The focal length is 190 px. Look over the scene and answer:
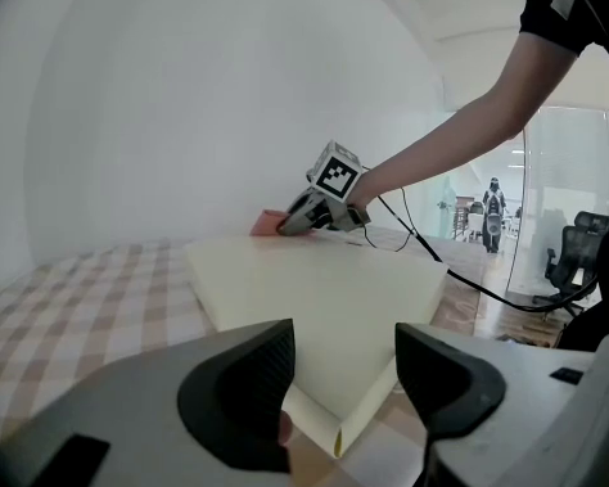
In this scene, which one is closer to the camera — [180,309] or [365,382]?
[365,382]

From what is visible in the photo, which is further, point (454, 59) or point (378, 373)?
point (454, 59)

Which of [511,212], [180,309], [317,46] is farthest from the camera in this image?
[511,212]

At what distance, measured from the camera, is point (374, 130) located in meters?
0.93

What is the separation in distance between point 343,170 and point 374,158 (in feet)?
2.79

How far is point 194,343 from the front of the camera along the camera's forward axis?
3.01 inches

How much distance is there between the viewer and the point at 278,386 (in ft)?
0.30

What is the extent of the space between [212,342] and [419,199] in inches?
70.43

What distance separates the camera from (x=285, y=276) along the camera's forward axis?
0.692 feet

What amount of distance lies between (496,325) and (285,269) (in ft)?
7.66

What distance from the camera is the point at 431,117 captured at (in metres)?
1.32

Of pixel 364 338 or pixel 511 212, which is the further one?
pixel 511 212

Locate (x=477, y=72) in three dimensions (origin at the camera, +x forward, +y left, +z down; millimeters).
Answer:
(1170, -1907, -2009)

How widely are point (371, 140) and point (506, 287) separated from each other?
127.14 inches

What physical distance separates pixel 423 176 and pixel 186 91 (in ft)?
2.20

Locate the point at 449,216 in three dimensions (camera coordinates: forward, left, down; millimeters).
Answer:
(2013, -1824, -323)

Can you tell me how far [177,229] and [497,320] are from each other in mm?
2640

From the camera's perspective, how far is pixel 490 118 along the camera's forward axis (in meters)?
0.17

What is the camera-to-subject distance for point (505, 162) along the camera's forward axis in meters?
2.01

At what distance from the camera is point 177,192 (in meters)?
0.53

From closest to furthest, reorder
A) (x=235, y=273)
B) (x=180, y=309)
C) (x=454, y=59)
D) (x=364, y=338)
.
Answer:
(x=364, y=338) < (x=235, y=273) < (x=180, y=309) < (x=454, y=59)

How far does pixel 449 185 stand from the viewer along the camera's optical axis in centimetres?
193.3

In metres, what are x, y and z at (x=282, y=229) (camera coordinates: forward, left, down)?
(0.389, 0.045, -0.028)
